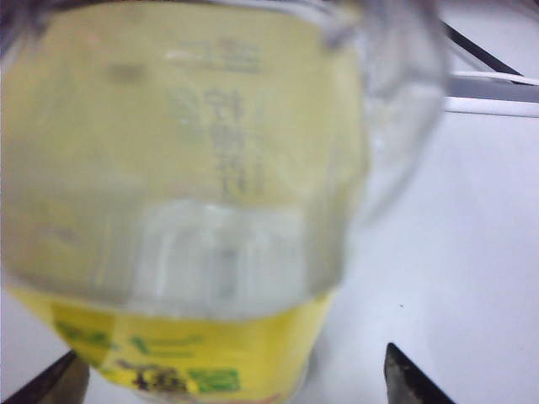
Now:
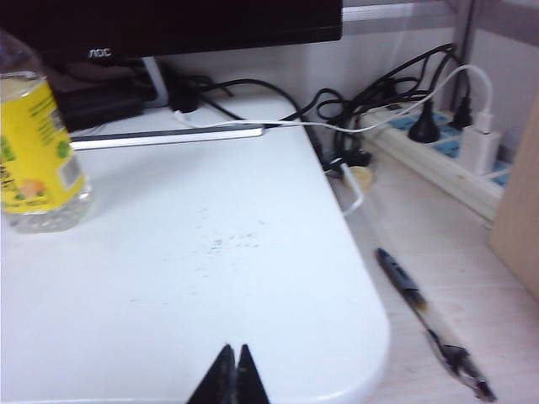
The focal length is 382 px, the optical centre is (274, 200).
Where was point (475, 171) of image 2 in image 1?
out of view
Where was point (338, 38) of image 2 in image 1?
out of view
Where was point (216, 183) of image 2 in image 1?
out of view
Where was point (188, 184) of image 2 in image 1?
[480, 273]
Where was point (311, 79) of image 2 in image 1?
out of view
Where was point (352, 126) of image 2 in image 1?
out of view
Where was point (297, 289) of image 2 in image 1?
out of view
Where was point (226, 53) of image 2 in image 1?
out of view
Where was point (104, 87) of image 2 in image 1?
out of view
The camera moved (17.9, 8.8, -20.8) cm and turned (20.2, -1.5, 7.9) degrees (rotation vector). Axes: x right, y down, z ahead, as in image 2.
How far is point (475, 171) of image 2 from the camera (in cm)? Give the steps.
Same point in image 1: out of view, so can't triangulate
Depth by eye ~ 37.6 cm
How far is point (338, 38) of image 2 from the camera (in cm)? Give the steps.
Same point in image 1: out of view, so can't triangulate
Depth by eye ~ 43.4 cm
